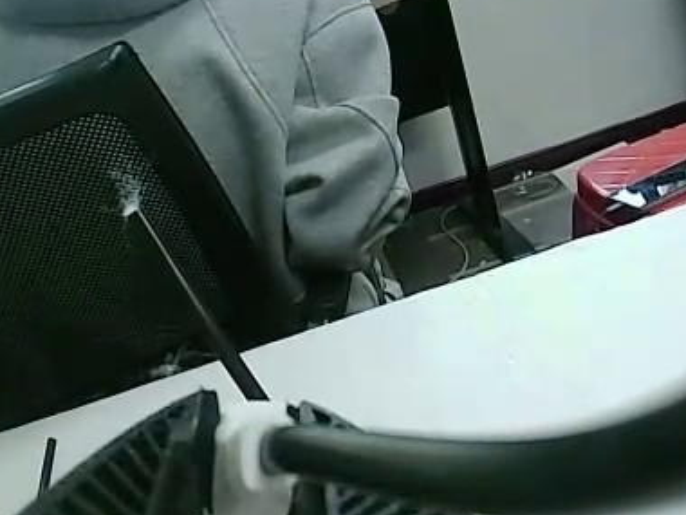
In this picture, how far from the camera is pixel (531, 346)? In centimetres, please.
roughly 39.3 centimetres
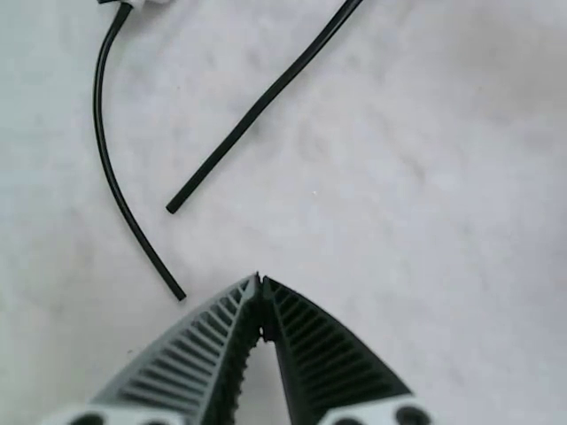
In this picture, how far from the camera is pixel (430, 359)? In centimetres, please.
roughly 12.2 centimetres
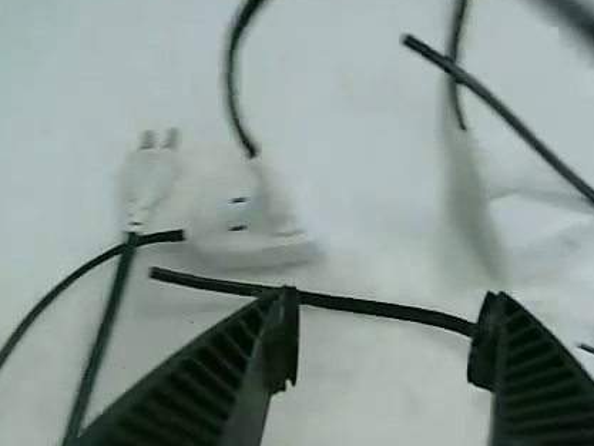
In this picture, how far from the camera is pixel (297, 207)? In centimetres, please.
roughly 26.0 centimetres
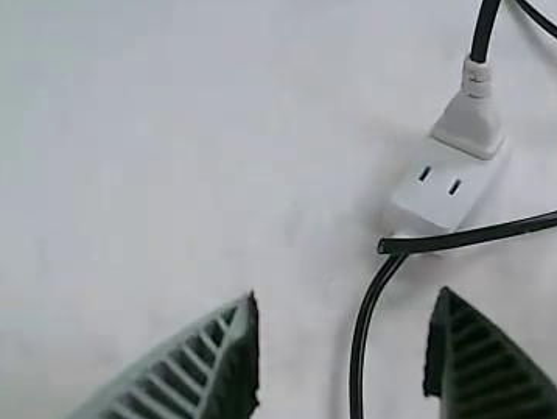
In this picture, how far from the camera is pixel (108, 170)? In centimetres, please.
roughly 24.9 centimetres
